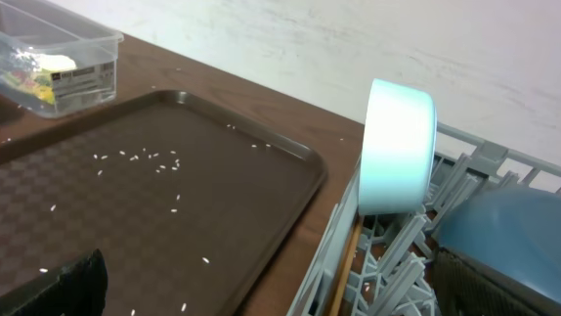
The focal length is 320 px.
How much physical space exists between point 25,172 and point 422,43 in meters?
0.571

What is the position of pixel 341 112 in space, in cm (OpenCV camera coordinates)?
(11.9, -8.8, 62.3)

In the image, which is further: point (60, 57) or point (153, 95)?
point (153, 95)

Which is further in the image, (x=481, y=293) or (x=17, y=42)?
(x=17, y=42)

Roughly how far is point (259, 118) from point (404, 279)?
0.365 metres

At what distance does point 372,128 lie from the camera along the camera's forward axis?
22.4 centimetres

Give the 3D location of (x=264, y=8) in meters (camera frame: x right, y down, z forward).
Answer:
(-0.030, -0.280, 0.592)

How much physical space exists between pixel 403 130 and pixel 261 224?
0.178 m

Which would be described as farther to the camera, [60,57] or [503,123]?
[503,123]

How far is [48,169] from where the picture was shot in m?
0.325

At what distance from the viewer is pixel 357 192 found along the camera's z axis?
257 millimetres

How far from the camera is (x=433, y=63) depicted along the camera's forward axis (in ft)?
1.733

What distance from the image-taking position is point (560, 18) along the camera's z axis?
17.71 inches

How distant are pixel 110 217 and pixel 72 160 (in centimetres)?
10.2

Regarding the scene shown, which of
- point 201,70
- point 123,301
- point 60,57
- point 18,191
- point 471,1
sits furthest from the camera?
point 201,70

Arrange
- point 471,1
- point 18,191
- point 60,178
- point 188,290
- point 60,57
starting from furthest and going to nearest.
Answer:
point 471,1 → point 60,57 → point 60,178 → point 18,191 → point 188,290

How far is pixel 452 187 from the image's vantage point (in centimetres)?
41.7

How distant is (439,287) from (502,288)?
2.3 cm

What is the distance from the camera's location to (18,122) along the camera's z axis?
37.8 cm

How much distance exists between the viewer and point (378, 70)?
565 millimetres

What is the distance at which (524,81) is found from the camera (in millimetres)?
495

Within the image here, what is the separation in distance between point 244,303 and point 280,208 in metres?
0.125

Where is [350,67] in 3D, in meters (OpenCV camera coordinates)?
(0.127, -0.165, 0.580)
